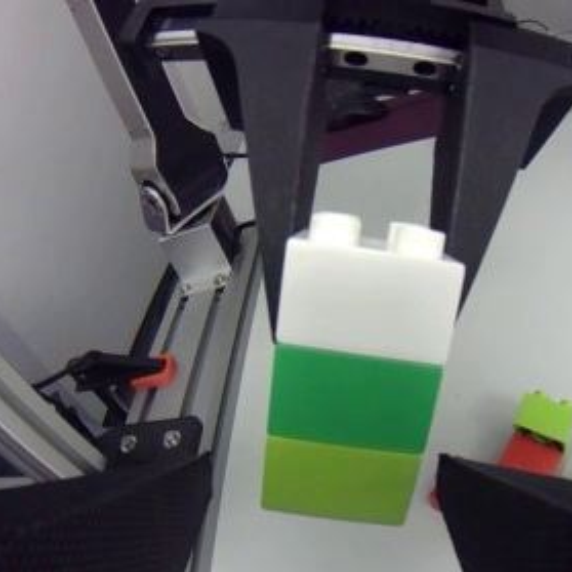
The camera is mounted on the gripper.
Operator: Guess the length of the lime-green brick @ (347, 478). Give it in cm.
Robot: Approximately 3.1 centimetres
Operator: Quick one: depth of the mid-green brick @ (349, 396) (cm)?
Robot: Approximately 8.6 centimetres
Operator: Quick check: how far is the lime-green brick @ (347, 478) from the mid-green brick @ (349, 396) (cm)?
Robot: Approximately 1.8 centimetres
